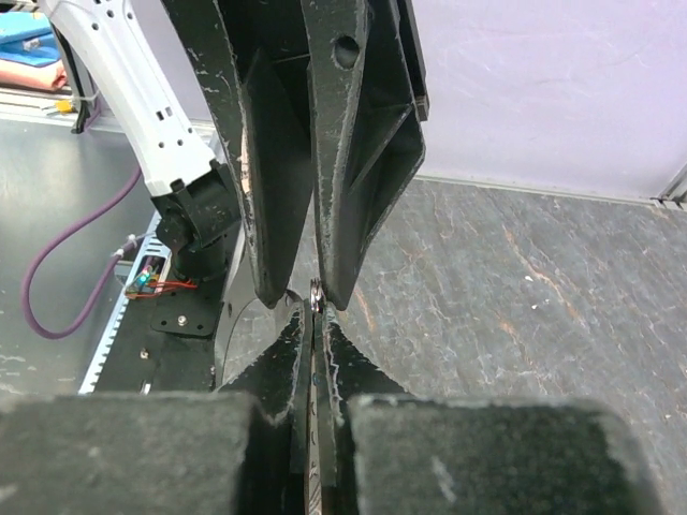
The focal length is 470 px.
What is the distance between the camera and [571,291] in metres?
0.632

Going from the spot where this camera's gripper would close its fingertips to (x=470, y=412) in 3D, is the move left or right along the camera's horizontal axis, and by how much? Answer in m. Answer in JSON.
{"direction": "right", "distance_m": 0.018}

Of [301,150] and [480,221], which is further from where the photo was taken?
[480,221]

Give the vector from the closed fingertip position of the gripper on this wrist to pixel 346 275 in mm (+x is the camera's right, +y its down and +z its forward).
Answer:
(10, -11, 6)

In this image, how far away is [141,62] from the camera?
1.332 ft

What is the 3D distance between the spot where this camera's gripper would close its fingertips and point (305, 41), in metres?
0.094

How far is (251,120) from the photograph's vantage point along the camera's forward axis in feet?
0.498

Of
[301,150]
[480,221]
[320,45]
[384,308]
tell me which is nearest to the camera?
[320,45]

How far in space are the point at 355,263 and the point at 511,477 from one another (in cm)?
13.3

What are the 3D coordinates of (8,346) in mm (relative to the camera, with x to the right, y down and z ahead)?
(-351, 93, 464)

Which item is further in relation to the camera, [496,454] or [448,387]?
[448,387]

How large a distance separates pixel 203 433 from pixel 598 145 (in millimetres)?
890

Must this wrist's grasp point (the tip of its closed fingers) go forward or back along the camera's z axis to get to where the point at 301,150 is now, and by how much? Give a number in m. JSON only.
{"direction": "forward", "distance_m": 0.036}

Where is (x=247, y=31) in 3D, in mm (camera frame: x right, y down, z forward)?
(-32, -75, 151)

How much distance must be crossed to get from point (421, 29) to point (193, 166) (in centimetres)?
40.0

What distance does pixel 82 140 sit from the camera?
692 millimetres

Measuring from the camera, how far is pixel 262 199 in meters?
0.155

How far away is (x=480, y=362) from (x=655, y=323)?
259mm

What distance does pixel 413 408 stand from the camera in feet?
0.108

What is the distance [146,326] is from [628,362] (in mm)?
563

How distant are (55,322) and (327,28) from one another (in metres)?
0.495

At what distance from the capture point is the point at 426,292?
0.594 m

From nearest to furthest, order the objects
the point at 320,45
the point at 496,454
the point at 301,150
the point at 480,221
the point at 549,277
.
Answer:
1. the point at 496,454
2. the point at 320,45
3. the point at 301,150
4. the point at 549,277
5. the point at 480,221

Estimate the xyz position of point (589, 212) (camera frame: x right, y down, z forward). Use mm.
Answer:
(386, -70, 747)

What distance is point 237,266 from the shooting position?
1.885 feet

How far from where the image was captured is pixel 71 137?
693 mm
